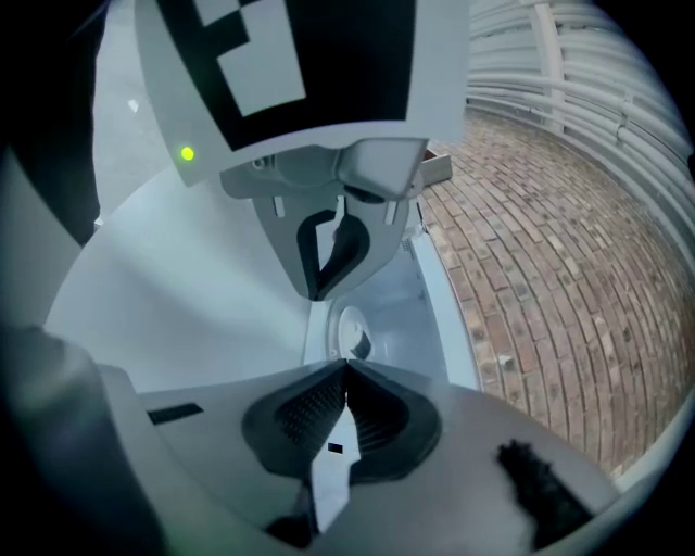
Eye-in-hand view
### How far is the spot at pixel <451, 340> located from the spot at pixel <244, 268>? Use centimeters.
27.9 cm or so.

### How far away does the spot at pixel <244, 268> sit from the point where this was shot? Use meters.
Its depth is about 0.211 m.

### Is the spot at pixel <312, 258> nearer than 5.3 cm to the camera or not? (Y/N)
N

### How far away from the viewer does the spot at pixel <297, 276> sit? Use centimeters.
Depth: 12.7 cm.

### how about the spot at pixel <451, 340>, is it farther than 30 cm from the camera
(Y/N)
N

